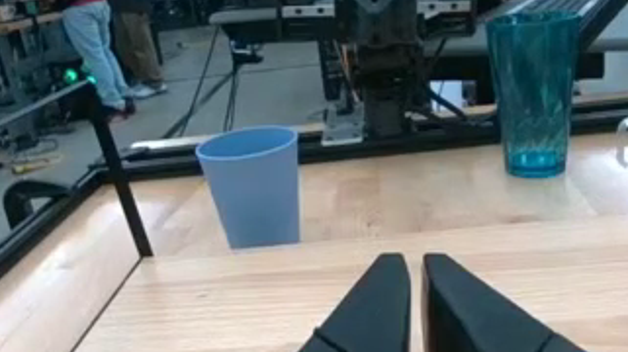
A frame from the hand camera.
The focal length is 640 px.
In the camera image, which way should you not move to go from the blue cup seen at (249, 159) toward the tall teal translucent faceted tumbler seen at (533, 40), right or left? left
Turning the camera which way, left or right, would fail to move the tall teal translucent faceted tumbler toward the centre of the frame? left
